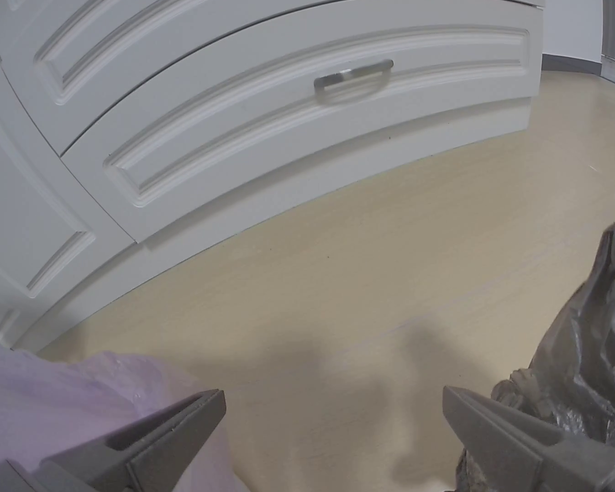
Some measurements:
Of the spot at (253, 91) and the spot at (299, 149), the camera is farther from the spot at (299, 149).
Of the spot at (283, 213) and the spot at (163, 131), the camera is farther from the spot at (283, 213).
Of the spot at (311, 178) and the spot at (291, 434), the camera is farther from the spot at (311, 178).
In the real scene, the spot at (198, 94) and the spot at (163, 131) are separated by 6.5 centimetres, point to point.
